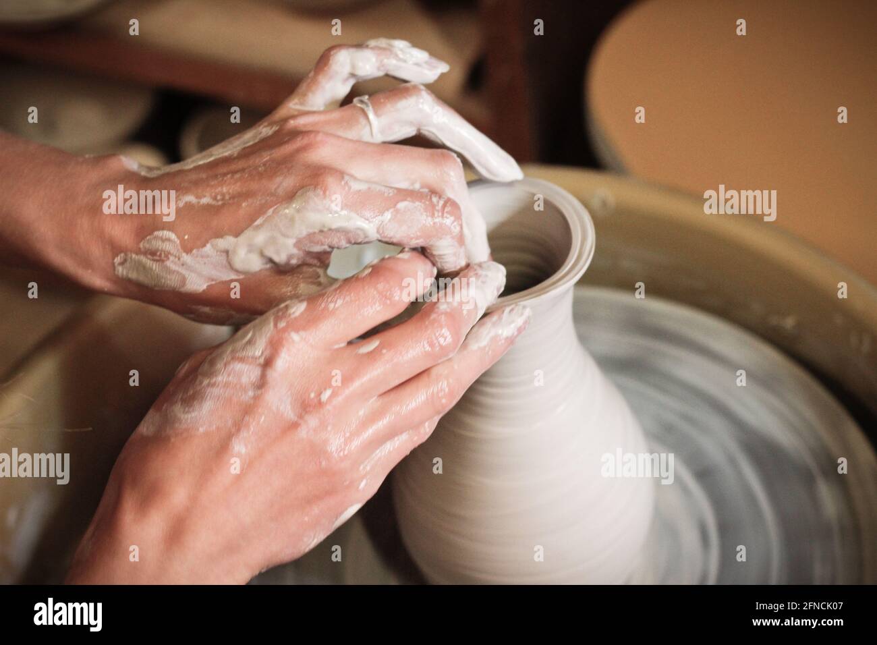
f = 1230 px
distance from camera to the clay vase at (529, 431) in meters? Return JSON.
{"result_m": 0.499}
